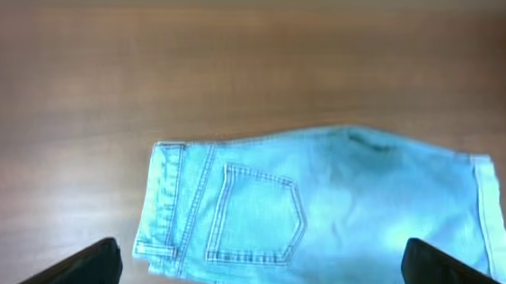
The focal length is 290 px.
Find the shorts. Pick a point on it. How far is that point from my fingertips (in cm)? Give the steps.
Where the fingertips would meet: at (260, 252), depth ≈ 9.5 cm
Shorts: at (336, 210), depth ≈ 42.4 cm
Ahead = object depth − fingertip depth = 42.4 − 9.5 = 32.9 cm
Right of the fingertips ≈ 10.7 cm
Down from the fingertips ≈ 5.6 cm
Straight-line distance = √(ahead² + right² + down²) = √(32.9² + 10.7² + 5.6²) = 35.0 cm
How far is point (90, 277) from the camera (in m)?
0.079
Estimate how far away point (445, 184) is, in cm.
46.6
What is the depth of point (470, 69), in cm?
57.1
